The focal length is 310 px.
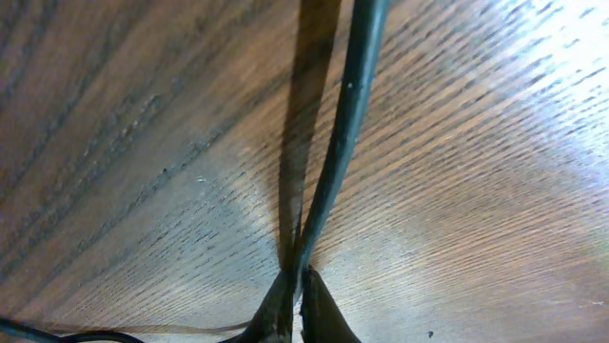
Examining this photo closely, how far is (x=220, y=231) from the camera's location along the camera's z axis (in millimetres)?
79

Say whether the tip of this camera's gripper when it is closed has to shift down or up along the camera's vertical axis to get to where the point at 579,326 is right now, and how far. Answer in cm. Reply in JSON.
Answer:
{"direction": "down", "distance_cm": 3.6}

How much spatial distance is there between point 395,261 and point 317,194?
0.139 ft

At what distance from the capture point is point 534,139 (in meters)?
0.06

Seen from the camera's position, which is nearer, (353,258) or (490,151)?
(490,151)

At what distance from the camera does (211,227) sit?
78 mm

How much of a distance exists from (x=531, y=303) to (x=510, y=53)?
0.12 m

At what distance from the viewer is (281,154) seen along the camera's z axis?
2.38 inches

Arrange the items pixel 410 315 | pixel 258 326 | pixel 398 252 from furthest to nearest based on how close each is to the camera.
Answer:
1. pixel 410 315
2. pixel 398 252
3. pixel 258 326

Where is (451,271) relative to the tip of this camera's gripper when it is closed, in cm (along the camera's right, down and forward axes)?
(4.8, -0.3, 0.3)

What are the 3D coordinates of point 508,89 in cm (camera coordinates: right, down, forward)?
(3.4, -1.3, 5.1)

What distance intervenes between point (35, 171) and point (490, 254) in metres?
0.12

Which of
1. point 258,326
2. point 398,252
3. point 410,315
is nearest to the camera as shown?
point 258,326

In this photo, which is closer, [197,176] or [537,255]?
[197,176]

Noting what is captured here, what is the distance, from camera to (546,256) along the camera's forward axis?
0.09 metres

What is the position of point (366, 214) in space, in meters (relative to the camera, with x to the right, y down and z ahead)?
(0.016, 0.011, 0.075)

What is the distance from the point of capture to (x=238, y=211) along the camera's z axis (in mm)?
73

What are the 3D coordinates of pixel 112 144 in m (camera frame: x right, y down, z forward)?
(-0.036, -0.005, 0.058)

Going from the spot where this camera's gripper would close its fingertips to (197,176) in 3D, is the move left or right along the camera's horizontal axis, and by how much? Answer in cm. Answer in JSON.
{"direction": "left", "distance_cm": 2.2}

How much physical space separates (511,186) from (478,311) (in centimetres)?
8.1

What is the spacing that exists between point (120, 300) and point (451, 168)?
0.382ft

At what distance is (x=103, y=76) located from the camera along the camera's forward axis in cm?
4.8

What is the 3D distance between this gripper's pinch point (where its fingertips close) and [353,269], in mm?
17

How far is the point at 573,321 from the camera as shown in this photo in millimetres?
136

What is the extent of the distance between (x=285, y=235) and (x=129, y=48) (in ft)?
0.18

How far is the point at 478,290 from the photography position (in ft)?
0.36
